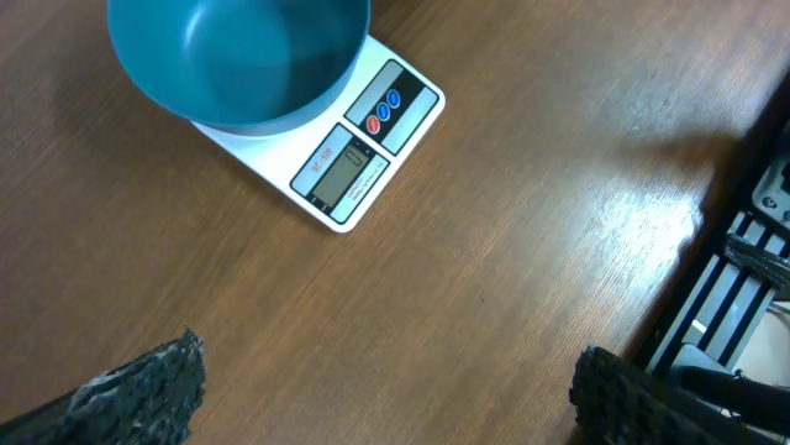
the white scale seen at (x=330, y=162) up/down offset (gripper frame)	3 cm down
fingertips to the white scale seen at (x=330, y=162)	26 cm
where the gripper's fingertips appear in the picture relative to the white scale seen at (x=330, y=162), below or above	below
